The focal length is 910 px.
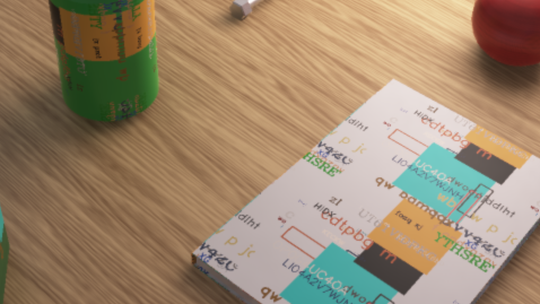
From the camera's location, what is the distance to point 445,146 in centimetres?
64.0

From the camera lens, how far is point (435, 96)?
69.4cm

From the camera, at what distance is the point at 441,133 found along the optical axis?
0.65m

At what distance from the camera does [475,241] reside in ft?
1.91

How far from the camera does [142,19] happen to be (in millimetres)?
607

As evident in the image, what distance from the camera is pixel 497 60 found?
710mm

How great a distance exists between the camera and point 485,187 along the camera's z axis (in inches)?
24.20

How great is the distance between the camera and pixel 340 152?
2.074 ft

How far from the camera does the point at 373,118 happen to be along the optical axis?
65.7 centimetres
